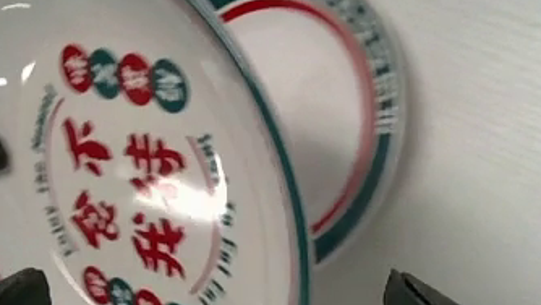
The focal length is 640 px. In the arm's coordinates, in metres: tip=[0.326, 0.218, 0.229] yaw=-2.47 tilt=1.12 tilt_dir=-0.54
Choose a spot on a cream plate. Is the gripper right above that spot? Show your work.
Cream plate: pixel (148, 189)
Going straight down, the gripper lands at: (312, 288)
Error right in the picture ~ -0.073 m
Error up in the picture ~ 0.036 m
Picture right, in the arm's axes = (cos(yaw), sin(yaw)) = (cos(-2.47), sin(-2.47)) = (-0.783, -0.622)
Picture up, in the arm's axes = (-sin(yaw), cos(yaw)) = (0.622, -0.783)
Move = error right * picture right + error up * picture up = -0.073 * (-0.783, -0.622) + 0.036 * (0.622, -0.783) = (0.080, 0.017) m
Goal = tip + move = (0.326, 0.218) + (0.080, 0.017) = (0.406, 0.235) m
Distance to move = sqrt(0.080**2 + 0.017**2) = 0.082 m
Lined up (within 0.02 m)? 0.082 >= 0.02, so no
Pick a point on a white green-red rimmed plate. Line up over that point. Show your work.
White green-red rimmed plate: pixel (316, 42)
Going straight down, the gripper lands at: (312, 288)
Error right in the picture ~ -0.078 m
Error up in the picture ~ 0.140 m
Picture right, in the arm's axes = (cos(yaw), sin(yaw)) = (cos(-2.47), sin(-2.47)) = (-0.783, -0.622)
Picture up, in the arm's axes = (-sin(yaw), cos(yaw)) = (0.622, -0.783)
Move = error right * picture right + error up * picture up = -0.078 * (-0.783, -0.622) + 0.140 * (0.622, -0.783) = (0.148, -0.061) m
Goal = tip + move = (0.326, 0.218) + (0.148, -0.061) = (0.474, 0.157) m
Distance to move = sqrt(0.148**2 + (-0.061)**2) = 0.160 m
Lined up before moving (within 0.02 m)? 0.160 >= 0.02, so no
